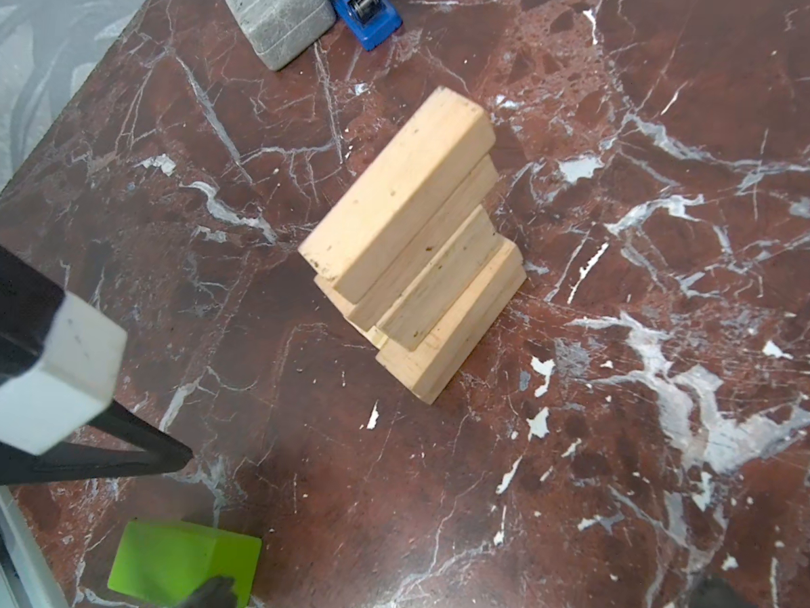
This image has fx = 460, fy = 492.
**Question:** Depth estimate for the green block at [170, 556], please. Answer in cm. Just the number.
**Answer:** 21.0

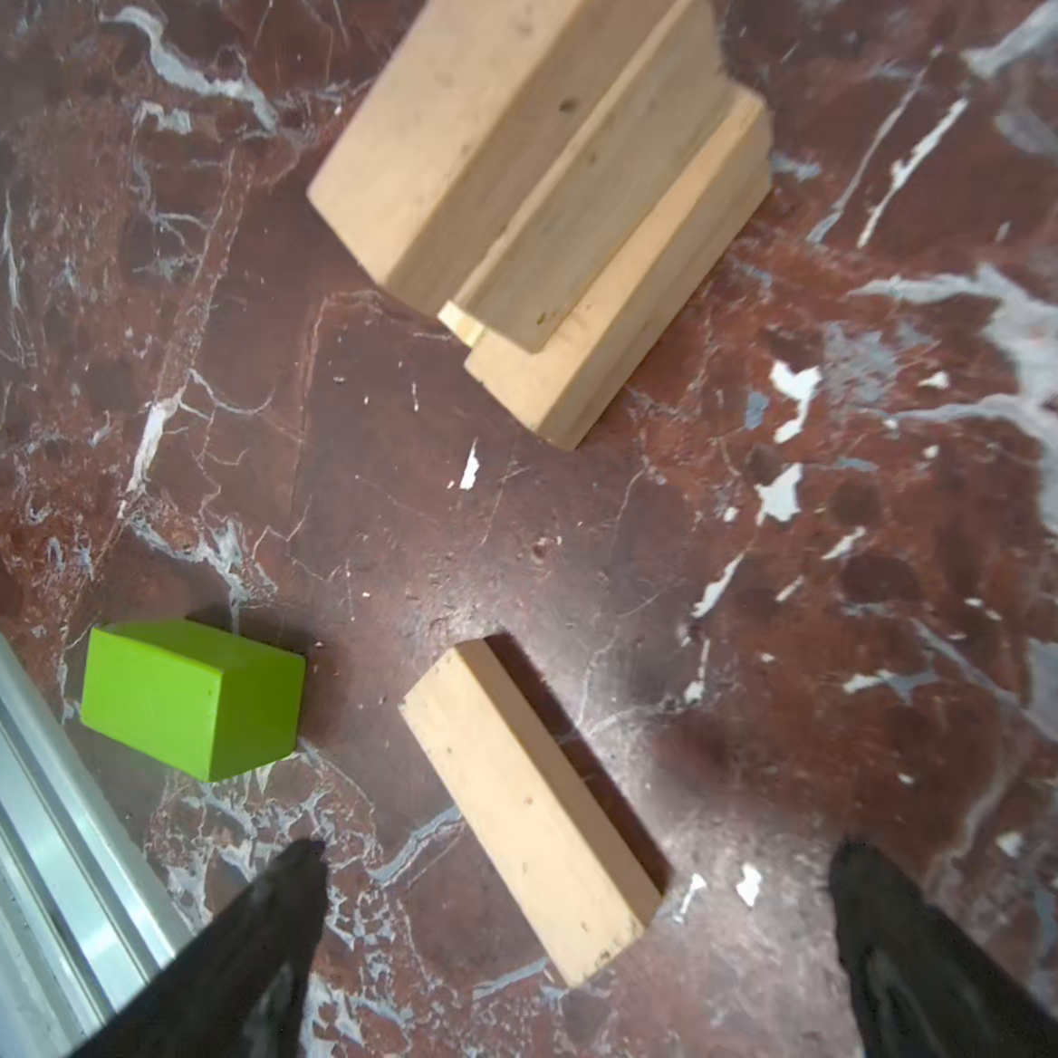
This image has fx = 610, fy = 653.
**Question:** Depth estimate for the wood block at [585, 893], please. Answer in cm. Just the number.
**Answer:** 13.9

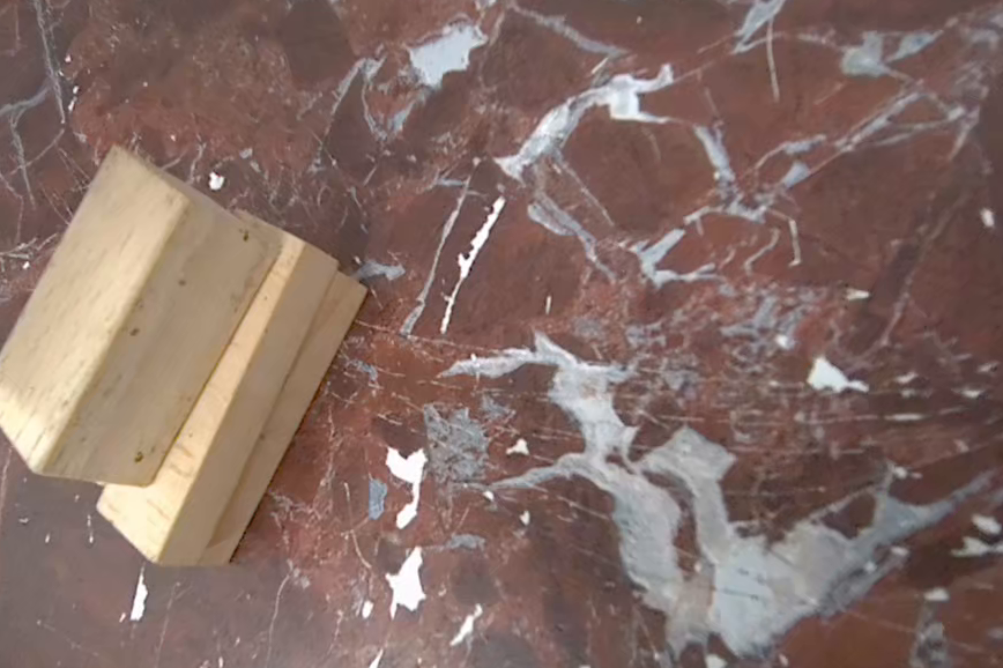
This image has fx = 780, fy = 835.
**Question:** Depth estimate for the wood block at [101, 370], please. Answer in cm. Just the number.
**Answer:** 15.4

